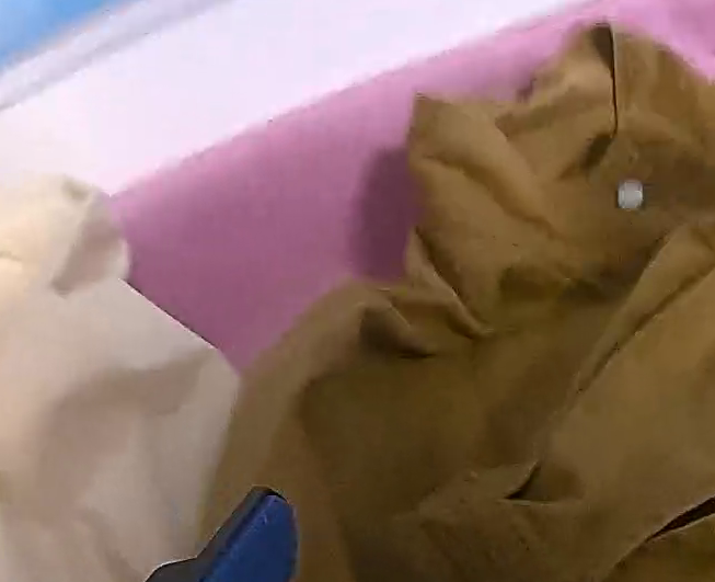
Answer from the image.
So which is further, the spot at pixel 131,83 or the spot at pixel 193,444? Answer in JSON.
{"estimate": "spot at pixel 131,83"}
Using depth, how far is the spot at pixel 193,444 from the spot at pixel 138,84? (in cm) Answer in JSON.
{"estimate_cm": 19.1}
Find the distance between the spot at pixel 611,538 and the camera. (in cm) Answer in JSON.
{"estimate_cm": 15.2}
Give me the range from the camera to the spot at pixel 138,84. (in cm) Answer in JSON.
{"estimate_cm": 30.3}
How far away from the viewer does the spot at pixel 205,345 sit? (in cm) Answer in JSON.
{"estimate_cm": 19.9}
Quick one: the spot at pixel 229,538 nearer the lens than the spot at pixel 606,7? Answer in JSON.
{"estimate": true}
